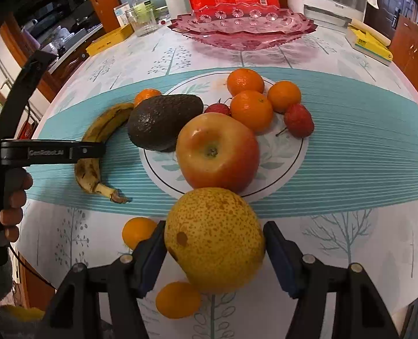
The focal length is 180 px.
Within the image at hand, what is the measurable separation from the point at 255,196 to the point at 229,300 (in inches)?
3.82

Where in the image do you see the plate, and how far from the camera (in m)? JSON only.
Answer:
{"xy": [283, 158], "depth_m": 0.166}

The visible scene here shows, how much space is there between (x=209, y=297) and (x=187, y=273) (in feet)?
0.220

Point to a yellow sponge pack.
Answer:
(369,44)

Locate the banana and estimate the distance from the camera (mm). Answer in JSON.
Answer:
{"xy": [100, 134], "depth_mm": 201}

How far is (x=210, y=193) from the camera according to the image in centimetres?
9.6

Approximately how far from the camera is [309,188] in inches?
5.84

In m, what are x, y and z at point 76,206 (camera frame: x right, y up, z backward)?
(-0.178, -0.047, -0.184)

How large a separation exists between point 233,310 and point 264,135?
17.5 cm

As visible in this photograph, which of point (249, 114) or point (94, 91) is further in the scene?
point (94, 91)

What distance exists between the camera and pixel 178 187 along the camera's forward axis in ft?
0.560

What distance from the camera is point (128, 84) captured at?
0.281 meters

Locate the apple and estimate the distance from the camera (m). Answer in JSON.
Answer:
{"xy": [218, 150], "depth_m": 0.124}

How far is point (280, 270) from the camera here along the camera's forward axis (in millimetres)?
73

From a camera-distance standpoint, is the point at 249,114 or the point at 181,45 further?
the point at 181,45

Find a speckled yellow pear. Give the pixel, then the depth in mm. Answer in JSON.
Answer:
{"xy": [216, 238], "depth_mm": 79}

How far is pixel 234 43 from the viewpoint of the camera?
0.684 feet

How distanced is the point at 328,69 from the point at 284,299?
0.350 meters

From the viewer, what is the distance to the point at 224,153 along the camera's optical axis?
0.120m

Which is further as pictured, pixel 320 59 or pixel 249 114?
pixel 320 59

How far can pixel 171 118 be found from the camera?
0.157 metres

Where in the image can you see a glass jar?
[141,19]

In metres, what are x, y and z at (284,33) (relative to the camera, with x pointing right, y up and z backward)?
(0.097, 0.182, -0.165)
